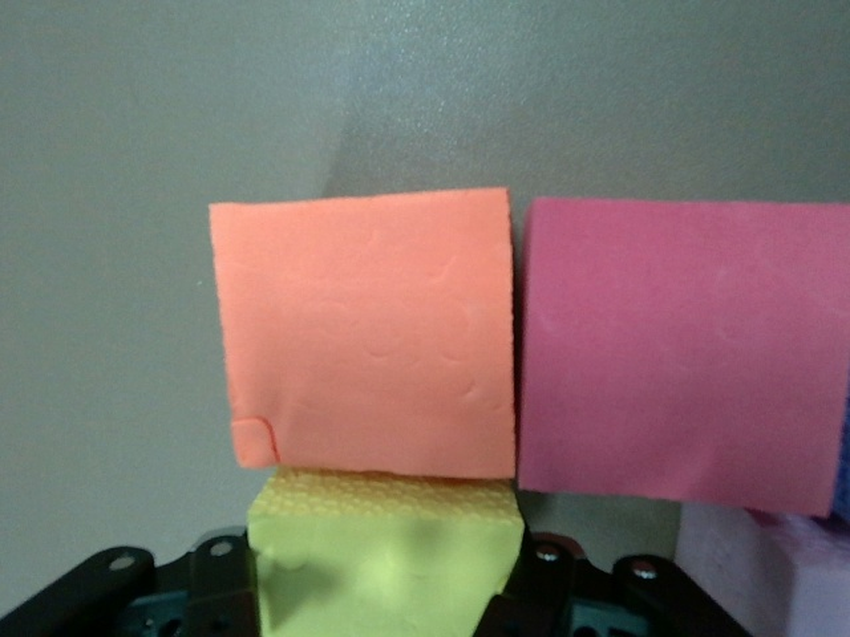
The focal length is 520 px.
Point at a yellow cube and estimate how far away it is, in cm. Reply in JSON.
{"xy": [385, 544], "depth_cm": 10.9}
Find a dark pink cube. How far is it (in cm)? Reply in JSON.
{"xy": [684, 352], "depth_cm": 9.7}
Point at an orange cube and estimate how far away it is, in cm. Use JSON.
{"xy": [365, 332], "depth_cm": 10.6}
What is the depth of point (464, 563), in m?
0.11
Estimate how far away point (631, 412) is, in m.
0.10
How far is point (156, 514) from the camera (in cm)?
19.0
